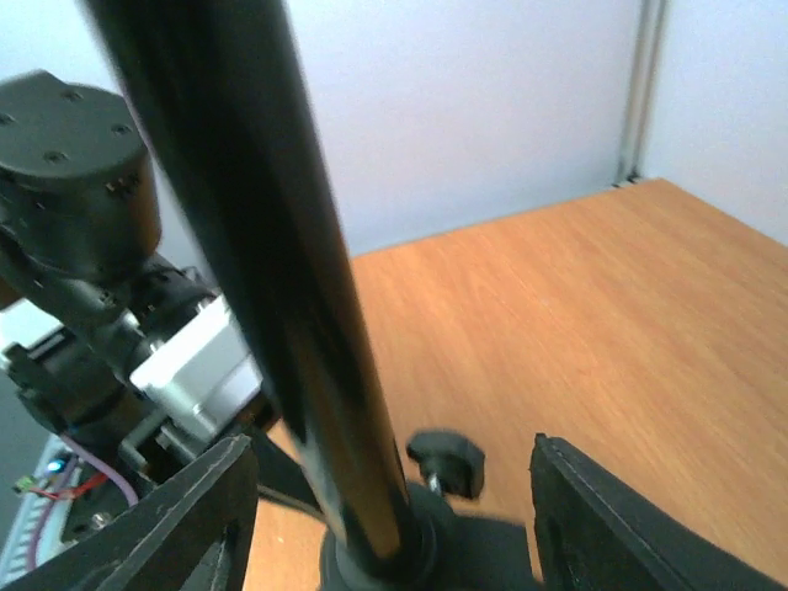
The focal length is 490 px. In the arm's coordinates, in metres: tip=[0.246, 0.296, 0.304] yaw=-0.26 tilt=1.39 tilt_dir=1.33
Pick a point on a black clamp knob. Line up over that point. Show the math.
Black clamp knob: pixel (447, 456)
Spot straight below the gripper: (393, 463)
Error right in the picture ≈ 0.012 m
Error up in the picture ≈ 0.029 m
Picture right, in the arm's axes = (cos(yaw), sin(yaw)) = (cos(-0.26), sin(-0.26)) = (0.966, -0.257)
Picture up, in the arm's axes = (-sin(yaw), cos(yaw)) = (0.257, 0.966)
Move = error right × picture right + error up × picture up = 0.012 × (0.966, -0.257) + 0.029 × (0.257, 0.966) = (0.019, 0.025) m
Goal = tip + move = (0.246, 0.296) + (0.019, 0.025) = (0.265, 0.321) m
Length of the move = √(0.019² + 0.025²) = 0.031 m
Already lined up (within 0.02 m)? 0.031 ≥ 0.02, so no
